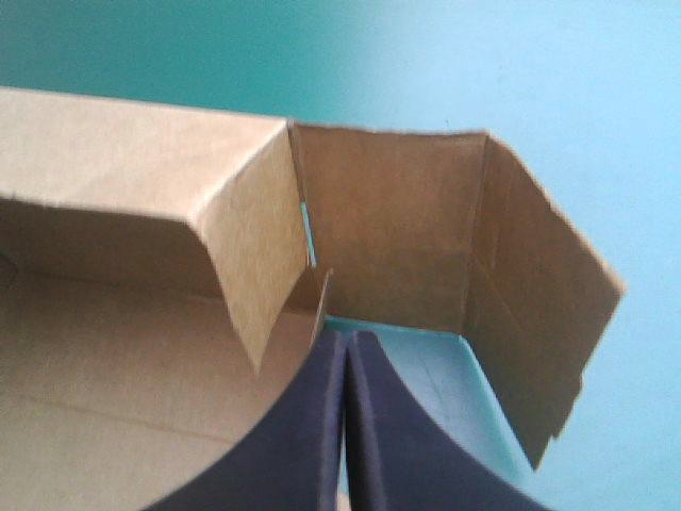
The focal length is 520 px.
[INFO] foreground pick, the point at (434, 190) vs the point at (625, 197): the point at (434, 190)
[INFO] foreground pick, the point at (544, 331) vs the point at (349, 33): the point at (544, 331)
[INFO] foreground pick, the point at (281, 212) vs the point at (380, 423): the point at (380, 423)
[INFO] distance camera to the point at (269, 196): 27.8 centimeters
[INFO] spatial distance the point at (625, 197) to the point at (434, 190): 23.4 centimeters
